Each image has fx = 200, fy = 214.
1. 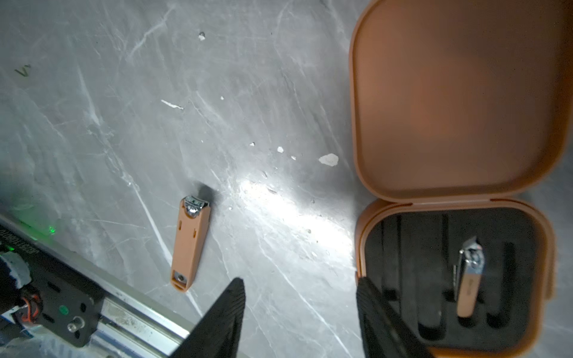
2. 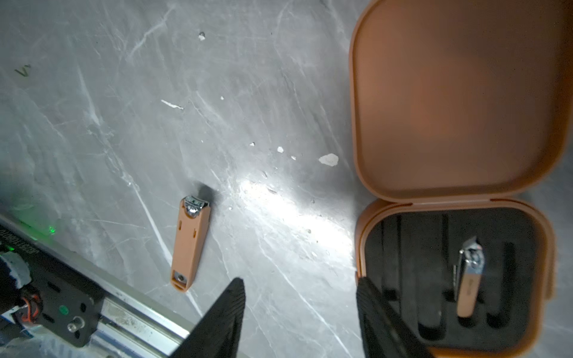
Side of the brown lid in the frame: right.
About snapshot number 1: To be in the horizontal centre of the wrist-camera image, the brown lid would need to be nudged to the left.
